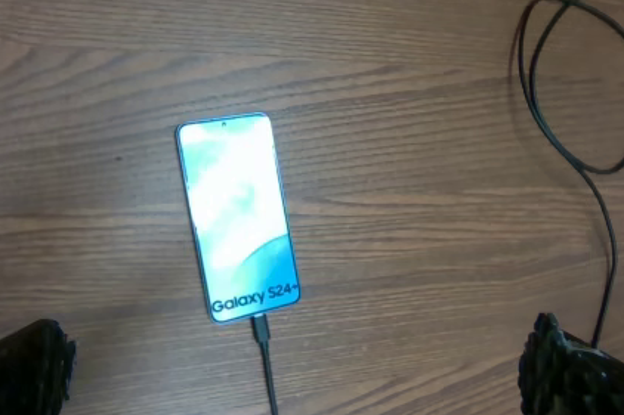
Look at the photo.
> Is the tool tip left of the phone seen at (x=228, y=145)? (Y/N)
N
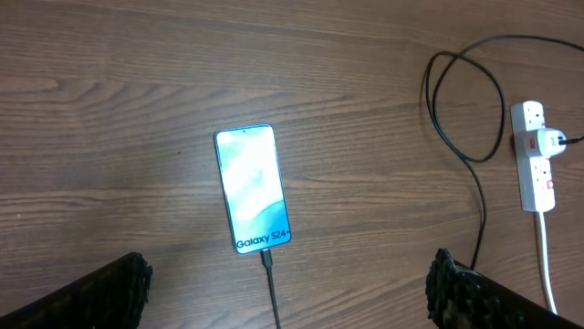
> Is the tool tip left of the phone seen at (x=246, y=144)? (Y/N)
N
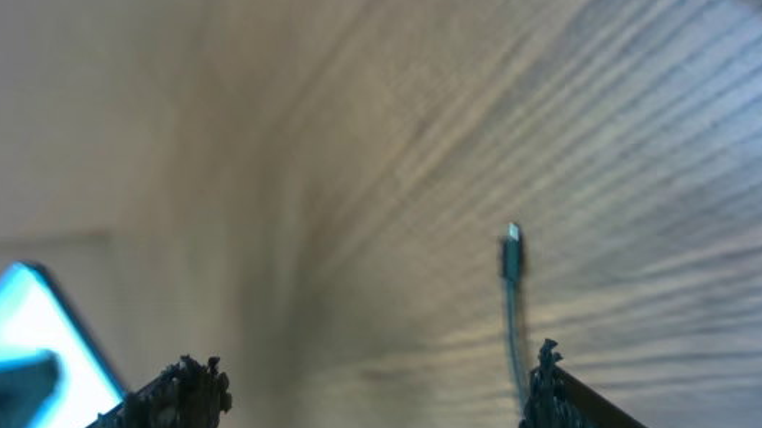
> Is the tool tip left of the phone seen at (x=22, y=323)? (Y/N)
N
